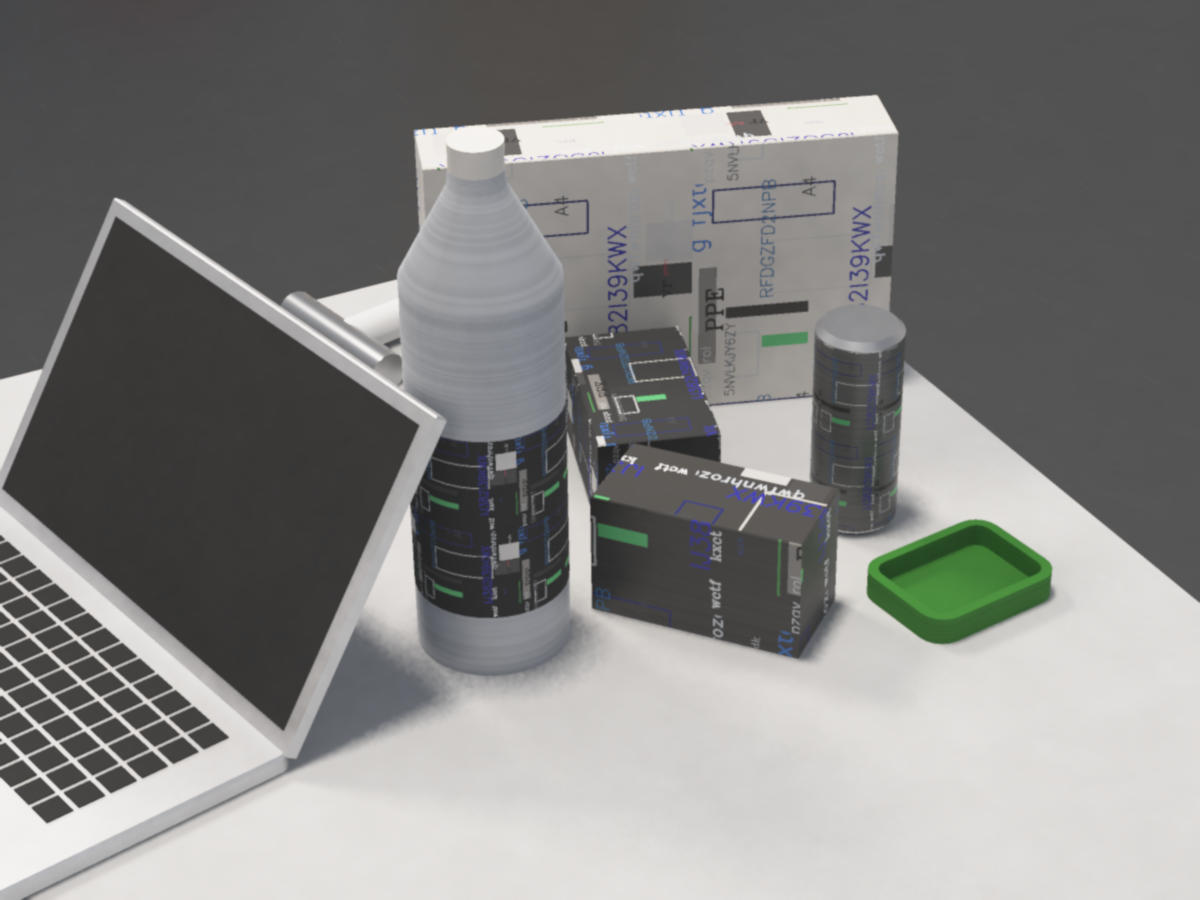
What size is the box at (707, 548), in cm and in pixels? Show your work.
True span ≈ 14.4 cm
Edge pixels: (590, 523), (835, 577)
Span in the image = √((835 - 590)² + (577 - 523)²) = 251 px
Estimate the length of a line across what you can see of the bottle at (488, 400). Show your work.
True span ≈ 7.8 cm
Edge pixels: (422, 402), (565, 399)
Span in the image = √((565 - 422)² + (402 - 399)²) = 143 px
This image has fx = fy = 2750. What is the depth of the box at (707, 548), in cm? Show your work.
Distance = focal length · true span / span in the image = 2750 · 14.4 / 251 = 157.8 cm
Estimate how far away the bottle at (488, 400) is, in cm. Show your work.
Distance = focal length · true span / span in the image = 2750 · 7.8 / 143 = 150.0 cm
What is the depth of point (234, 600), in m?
1.512
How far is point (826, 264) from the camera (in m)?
1.739
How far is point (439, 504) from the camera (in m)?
1.488
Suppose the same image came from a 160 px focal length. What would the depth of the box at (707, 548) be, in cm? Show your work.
Distance = focal length · true span / span in the image = 160 · 14.4 / 251 = 9.2 cm
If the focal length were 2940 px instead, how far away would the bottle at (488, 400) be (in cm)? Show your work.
Distance = focal length · true span / span in the image = 2940 · 7.8 / 143 = 160.4 cm
